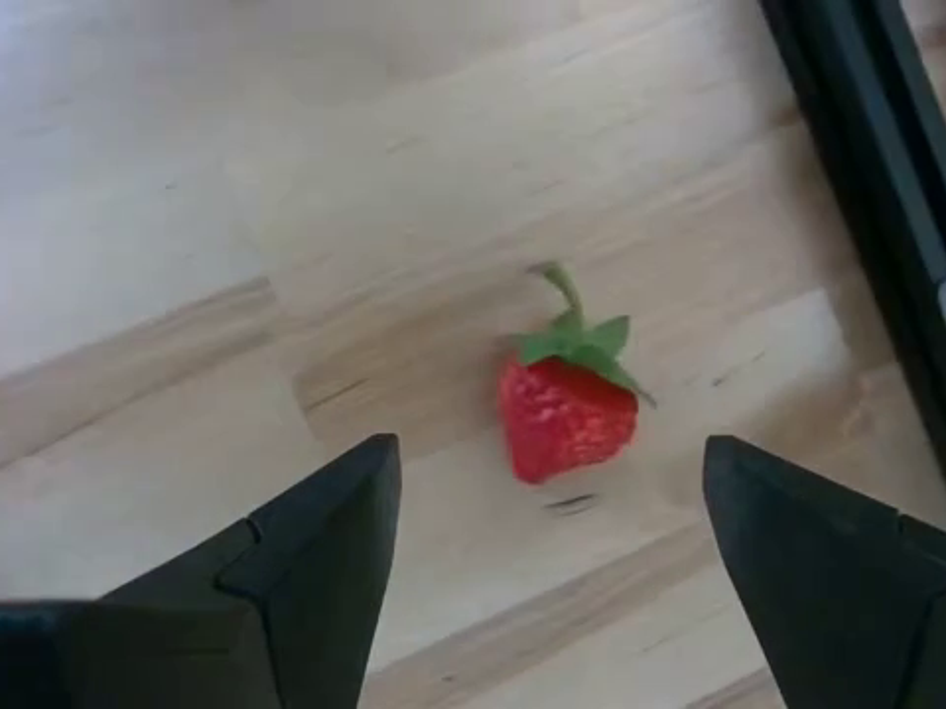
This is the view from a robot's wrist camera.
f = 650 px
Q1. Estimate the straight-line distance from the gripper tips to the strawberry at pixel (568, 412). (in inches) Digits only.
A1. 1.4

